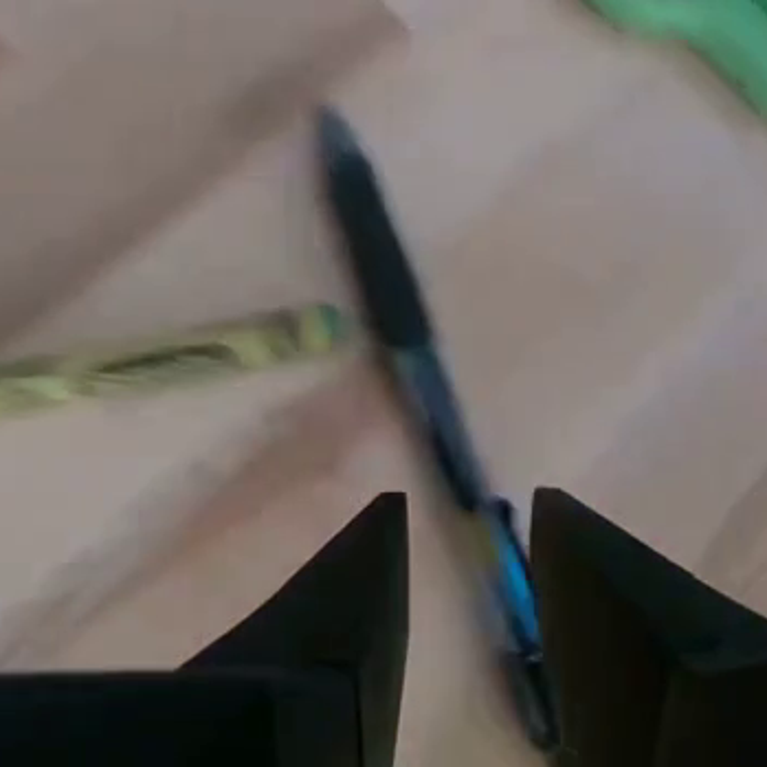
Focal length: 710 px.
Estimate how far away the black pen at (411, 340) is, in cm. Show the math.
True span: about 12.8 cm
Opposite edges: (323, 111), (553, 710)
Span in pixels = sqrt((553 - 323)^2 + (710 - 111)^2) = 642 px
Depth = focal length * true span / span in pixels = 710 * 12.8 / 642 = 14.2 cm
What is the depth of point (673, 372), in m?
0.155
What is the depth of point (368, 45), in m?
0.153
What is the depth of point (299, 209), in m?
0.144
